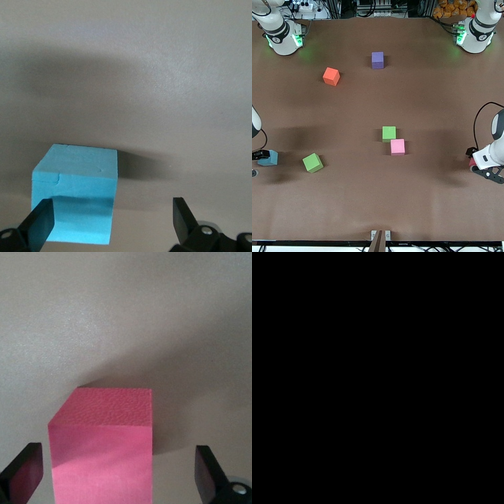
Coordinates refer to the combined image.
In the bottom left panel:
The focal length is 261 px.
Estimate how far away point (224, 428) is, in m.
0.207
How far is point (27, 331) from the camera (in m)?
0.195
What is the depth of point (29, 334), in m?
0.196
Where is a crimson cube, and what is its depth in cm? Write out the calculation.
Position in the image: (103, 458)
Edge pixels: (50, 451), (151, 451)
Size in pixels = 151 - 50 = 101 px
True size ≈ 5.9 cm
Distance = focal length * true size / size in pixels = 261 * 5.9 / 101 = 15.2 cm
